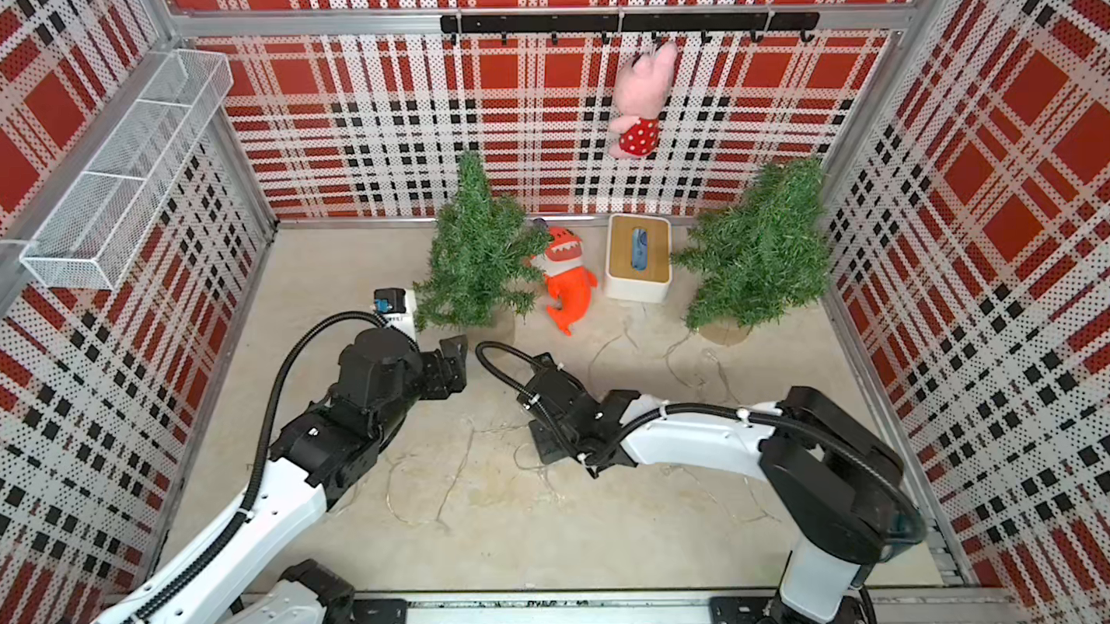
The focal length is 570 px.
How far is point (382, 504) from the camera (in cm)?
84.7
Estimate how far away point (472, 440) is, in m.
0.920
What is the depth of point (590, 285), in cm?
107.5
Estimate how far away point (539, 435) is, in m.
0.807
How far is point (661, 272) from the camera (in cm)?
106.6
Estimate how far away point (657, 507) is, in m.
0.851
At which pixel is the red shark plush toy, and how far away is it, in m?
(572, 284), 1.077 m
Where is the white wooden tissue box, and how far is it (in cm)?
(639, 266), 108.0 cm
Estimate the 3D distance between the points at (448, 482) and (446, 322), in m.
0.248
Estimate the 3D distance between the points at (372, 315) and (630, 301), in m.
0.583
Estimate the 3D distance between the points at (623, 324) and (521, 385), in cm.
41.1
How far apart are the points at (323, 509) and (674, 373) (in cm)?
65.0
